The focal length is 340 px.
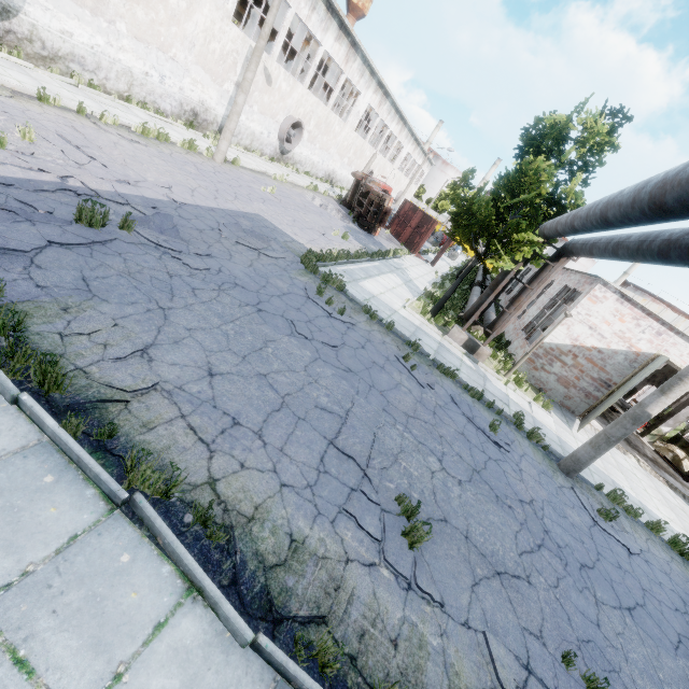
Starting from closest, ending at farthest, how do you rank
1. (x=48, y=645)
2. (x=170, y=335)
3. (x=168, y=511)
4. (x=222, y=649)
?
(x=48, y=645), (x=222, y=649), (x=168, y=511), (x=170, y=335)

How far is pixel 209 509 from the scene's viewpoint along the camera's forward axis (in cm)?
334

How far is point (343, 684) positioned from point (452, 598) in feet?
6.33

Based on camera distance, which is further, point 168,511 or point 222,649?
point 168,511

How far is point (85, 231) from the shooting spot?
621 cm

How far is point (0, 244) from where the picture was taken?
4.78 meters

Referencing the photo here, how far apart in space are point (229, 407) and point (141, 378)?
1.17m

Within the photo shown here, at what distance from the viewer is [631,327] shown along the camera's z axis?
45.2ft

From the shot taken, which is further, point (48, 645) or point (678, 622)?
point (678, 622)

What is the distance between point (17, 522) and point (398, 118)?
153 feet

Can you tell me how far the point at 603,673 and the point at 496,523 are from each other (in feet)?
6.92

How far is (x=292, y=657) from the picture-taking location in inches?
119

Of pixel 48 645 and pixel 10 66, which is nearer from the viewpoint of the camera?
pixel 48 645

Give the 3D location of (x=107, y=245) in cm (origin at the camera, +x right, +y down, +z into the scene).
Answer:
(-434, -180, 630)

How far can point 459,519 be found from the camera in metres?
5.65

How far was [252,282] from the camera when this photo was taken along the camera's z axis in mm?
8344

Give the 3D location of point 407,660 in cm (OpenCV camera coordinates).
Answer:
(64, 322, 351)

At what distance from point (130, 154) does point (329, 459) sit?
11477 millimetres

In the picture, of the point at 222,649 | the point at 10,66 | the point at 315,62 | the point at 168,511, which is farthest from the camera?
the point at 315,62

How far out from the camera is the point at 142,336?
5023 millimetres

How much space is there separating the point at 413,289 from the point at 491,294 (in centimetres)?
522

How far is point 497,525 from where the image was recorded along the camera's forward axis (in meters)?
6.07

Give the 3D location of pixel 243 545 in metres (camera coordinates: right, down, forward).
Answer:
(-1.01, 2.01, 3.45)
